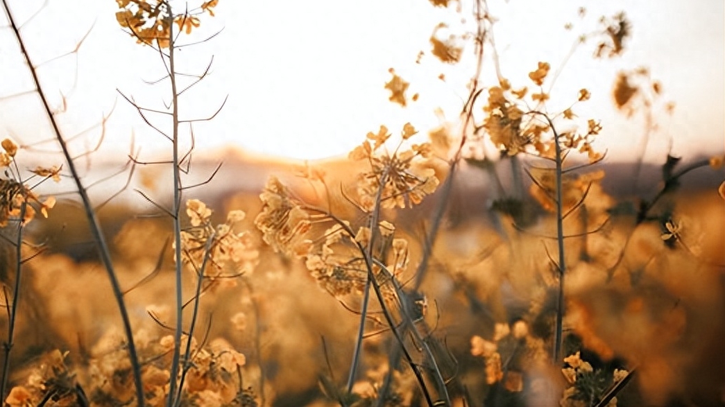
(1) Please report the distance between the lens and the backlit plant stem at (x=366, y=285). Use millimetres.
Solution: Roughly 723 millimeters.
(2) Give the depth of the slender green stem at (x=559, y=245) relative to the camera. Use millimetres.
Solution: Roughly 799 millimeters.
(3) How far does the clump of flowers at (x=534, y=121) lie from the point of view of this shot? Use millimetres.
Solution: Roughly 780 millimeters.
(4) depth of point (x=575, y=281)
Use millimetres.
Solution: Roughly 818 millimeters.
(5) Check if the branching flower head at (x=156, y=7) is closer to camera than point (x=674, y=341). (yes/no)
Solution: Yes.
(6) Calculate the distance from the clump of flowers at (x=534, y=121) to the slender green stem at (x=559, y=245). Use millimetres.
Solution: Roughly 86 millimeters.
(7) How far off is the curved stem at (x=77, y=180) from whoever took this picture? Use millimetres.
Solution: Roughly 691 millimeters.
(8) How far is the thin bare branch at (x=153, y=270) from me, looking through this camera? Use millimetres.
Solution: Roughly 726 millimeters.
